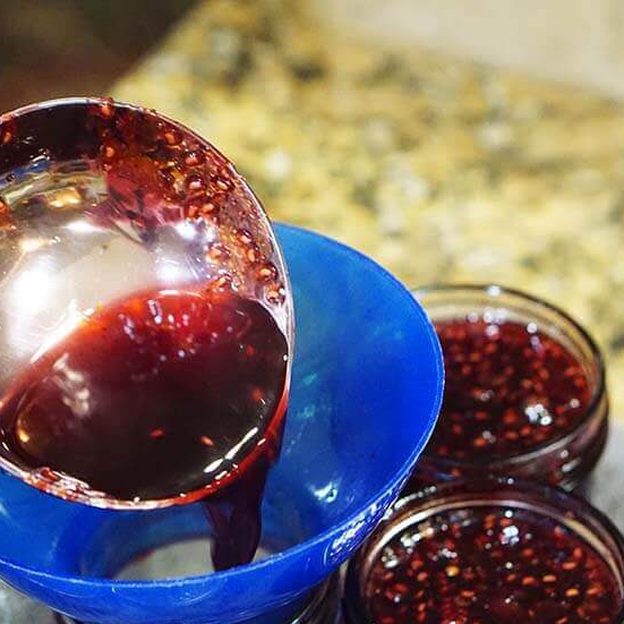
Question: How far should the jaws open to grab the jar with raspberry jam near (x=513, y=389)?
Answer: 64 millimetres, roughly.

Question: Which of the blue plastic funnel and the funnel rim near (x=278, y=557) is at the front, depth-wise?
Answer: It's the funnel rim.

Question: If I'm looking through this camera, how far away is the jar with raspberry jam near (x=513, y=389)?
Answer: Its depth is about 715 millimetres.

